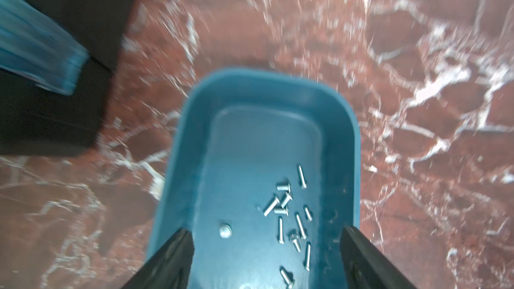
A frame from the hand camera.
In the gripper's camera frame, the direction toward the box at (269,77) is up.
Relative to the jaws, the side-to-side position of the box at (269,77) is 3 millimetres right.
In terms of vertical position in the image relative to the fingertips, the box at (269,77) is further up.
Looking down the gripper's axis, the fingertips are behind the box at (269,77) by 126 millimetres.
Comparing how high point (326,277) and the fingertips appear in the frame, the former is lower.
